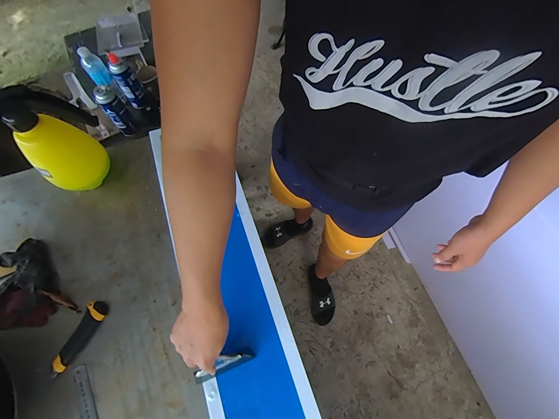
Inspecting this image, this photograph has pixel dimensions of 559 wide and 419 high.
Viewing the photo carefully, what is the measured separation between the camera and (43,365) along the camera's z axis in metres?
0.525

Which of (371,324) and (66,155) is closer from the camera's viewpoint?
(66,155)

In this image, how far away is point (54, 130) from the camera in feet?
1.778

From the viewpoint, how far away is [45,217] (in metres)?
0.645

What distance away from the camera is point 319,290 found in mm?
1225

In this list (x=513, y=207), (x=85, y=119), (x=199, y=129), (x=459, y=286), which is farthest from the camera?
(x=459, y=286)

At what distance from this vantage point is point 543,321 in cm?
107.3

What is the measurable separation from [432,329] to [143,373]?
1241 mm

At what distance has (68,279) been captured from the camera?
596 mm

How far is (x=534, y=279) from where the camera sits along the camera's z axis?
3.796ft

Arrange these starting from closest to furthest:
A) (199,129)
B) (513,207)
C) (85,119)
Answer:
(199,129) < (513,207) < (85,119)

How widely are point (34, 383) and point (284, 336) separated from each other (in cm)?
49.9

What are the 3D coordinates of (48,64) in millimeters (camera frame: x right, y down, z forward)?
(-1795, -1129, 2029)

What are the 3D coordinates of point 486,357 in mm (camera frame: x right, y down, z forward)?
(896, 641, 1127)

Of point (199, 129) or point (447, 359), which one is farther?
point (447, 359)

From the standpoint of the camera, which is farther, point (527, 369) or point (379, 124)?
point (527, 369)

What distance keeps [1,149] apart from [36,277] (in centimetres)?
105.6

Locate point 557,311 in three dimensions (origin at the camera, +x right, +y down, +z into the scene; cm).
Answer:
(113.7, 41.9, 106.7)

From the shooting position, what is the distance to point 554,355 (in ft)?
3.283

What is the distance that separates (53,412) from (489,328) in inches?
60.22

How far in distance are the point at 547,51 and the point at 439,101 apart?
0.232 feet

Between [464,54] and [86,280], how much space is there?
2.490 ft

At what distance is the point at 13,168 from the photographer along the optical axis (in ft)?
3.901
